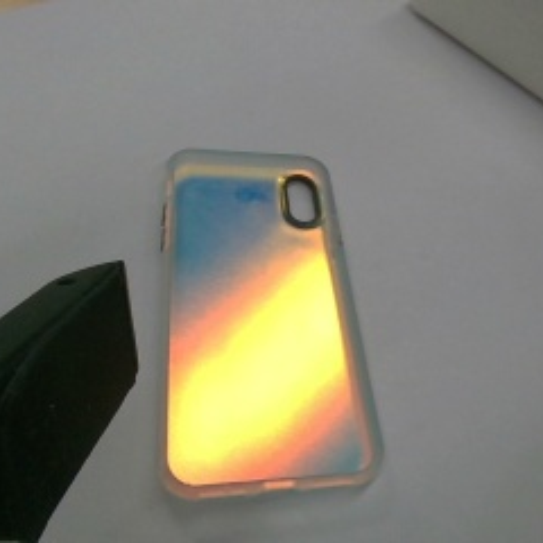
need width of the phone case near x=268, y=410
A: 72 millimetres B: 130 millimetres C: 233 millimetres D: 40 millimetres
A
